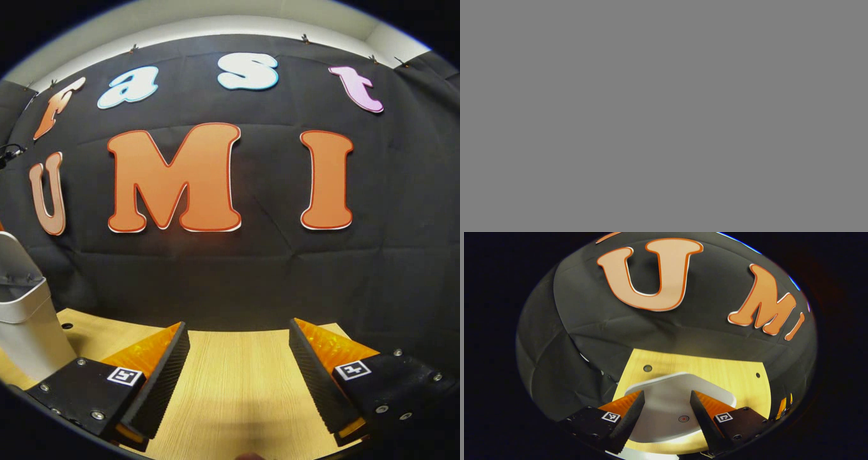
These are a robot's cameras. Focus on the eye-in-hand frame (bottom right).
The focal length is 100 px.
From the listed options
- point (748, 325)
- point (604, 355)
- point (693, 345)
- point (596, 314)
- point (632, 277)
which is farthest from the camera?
point (604, 355)

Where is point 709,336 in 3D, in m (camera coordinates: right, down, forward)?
(0.203, -0.059, 0.433)

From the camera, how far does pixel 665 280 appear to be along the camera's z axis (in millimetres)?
229

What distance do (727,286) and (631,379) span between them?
0.683 meters

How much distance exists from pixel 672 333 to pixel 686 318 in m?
0.122

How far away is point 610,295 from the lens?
309 millimetres

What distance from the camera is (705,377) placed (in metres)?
0.600

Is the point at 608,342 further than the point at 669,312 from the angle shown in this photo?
Yes

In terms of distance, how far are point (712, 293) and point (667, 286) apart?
0.146 meters

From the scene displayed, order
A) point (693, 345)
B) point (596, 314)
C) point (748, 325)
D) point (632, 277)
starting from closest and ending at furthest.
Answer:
1. point (632, 277)
2. point (748, 325)
3. point (596, 314)
4. point (693, 345)

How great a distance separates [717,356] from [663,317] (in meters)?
0.452

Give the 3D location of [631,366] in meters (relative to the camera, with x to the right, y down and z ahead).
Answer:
(-0.228, 0.138, 0.630)

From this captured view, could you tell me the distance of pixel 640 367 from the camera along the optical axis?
0.627 m

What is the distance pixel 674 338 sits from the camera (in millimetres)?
488

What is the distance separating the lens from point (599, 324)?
1.343ft

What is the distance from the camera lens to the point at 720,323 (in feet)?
1.139

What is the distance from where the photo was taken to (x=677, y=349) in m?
0.572

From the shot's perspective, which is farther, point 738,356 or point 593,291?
point 738,356

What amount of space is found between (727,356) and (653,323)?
52.2 cm

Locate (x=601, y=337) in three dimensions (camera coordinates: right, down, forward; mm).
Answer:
(-371, -71, 492)

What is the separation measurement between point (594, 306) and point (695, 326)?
1.477 feet

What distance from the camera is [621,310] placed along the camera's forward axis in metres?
0.372

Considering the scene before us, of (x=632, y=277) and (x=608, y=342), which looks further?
(x=608, y=342)
